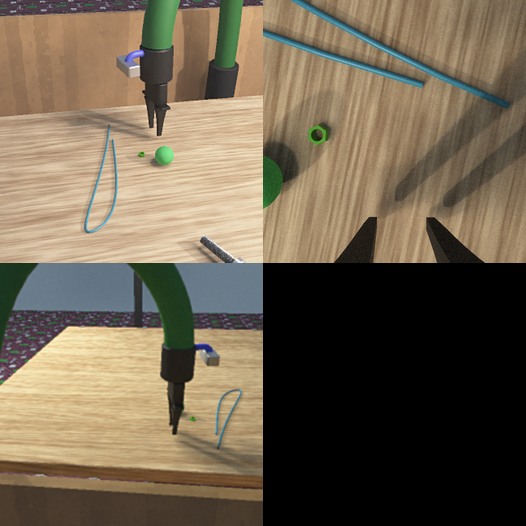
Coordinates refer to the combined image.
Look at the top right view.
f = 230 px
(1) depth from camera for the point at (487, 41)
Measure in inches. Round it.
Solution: 7 in, roughly.
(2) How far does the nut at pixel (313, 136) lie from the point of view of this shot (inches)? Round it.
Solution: Close to 7 in.
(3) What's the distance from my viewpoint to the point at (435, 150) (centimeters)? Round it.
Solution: I'd say 17 cm.
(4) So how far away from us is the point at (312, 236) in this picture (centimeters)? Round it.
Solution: About 18 cm from the camera.
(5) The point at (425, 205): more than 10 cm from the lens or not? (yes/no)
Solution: yes
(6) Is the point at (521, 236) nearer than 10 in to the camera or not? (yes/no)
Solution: yes
